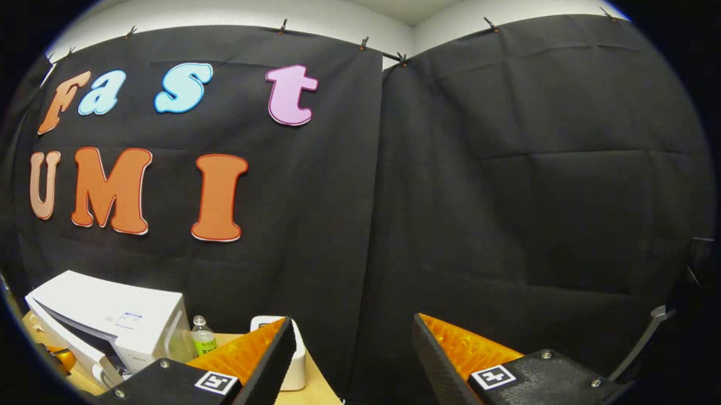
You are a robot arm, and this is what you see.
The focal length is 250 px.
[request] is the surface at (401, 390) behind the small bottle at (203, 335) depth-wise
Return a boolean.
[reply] True
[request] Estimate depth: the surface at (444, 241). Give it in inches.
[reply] 28.4 in.
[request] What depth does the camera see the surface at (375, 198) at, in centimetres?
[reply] 94.3 cm.
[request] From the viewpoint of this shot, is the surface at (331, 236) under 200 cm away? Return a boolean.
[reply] True
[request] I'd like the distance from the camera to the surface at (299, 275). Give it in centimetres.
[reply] 79.7 cm.
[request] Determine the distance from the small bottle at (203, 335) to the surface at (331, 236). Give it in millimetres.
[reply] 556 mm.
